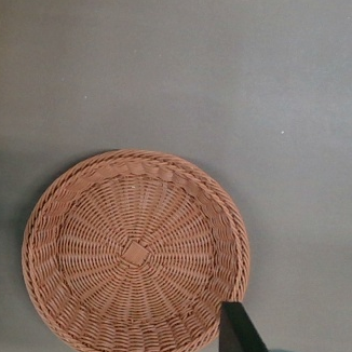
If I'm looking through this camera, how far away is the basket located at (137, 254), in metres?
Answer:
0.575 m.
Test item: indicate whether the basket located at (137, 254) is located left or right of the gripper.
Answer:
Right.
